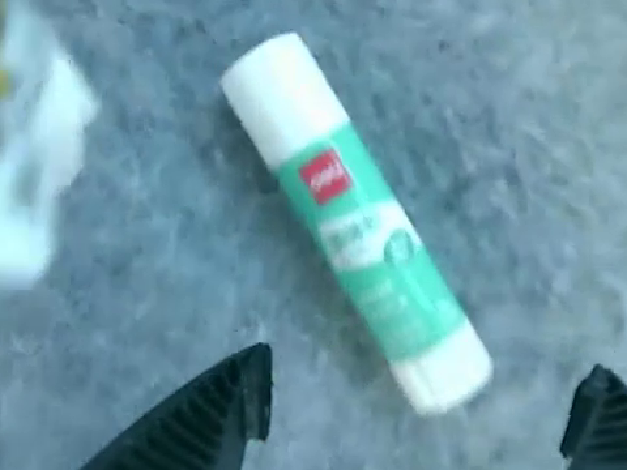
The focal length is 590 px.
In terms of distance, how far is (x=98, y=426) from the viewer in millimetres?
139

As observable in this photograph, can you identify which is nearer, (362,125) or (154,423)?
(154,423)

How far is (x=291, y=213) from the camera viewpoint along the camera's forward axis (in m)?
0.14

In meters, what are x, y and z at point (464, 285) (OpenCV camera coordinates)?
(0.037, 0.012, 0.143)

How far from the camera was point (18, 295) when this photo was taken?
0.452ft

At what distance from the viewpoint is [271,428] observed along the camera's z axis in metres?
0.14

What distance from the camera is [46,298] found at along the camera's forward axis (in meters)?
0.14

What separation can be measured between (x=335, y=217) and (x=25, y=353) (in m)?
0.08

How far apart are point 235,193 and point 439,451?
0.08 m

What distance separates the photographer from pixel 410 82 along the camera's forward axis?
0.14 metres

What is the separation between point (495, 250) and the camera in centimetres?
14.3

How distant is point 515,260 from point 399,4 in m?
0.07

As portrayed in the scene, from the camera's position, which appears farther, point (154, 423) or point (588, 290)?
point (588, 290)

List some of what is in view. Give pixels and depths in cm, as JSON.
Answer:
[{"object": "glue stick", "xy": [353, 221], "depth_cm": 12.7}]

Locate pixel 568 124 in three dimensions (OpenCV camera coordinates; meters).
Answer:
(0.062, -0.027, 0.143)

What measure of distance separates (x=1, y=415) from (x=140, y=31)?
0.10 metres

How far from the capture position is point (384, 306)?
0.419ft
